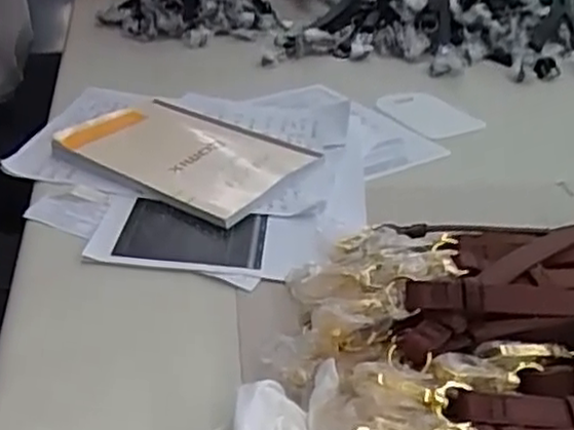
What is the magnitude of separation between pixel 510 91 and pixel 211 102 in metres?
0.352

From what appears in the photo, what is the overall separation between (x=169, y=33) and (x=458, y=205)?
475 mm

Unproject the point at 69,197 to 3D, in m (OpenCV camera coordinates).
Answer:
(-0.187, -0.016, 0.612)

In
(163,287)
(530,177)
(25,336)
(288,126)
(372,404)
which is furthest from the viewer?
(288,126)

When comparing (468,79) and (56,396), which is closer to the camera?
(56,396)

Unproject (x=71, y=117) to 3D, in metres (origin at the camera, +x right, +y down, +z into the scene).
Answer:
(-0.220, -0.100, 0.730)

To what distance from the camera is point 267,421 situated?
368mm

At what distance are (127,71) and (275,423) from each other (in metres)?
0.774

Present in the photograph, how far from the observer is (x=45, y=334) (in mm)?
469

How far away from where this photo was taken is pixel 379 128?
76.3 cm

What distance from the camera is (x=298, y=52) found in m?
0.949

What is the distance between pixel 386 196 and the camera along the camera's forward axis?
65.8 centimetres

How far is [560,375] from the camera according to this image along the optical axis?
1.280ft

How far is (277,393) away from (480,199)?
14.26 inches

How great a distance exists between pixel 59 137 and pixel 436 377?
0.438m

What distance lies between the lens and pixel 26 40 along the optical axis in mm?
1204

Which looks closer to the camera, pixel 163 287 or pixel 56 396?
pixel 56 396

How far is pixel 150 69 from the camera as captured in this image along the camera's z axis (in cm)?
101.3

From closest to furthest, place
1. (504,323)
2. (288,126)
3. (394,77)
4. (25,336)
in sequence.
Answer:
(504,323), (25,336), (288,126), (394,77)

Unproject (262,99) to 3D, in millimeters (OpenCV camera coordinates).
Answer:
(-29, -127, 816)

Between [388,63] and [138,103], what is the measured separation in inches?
12.42

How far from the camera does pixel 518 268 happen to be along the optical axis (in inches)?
17.17

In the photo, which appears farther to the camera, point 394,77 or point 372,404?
point 394,77
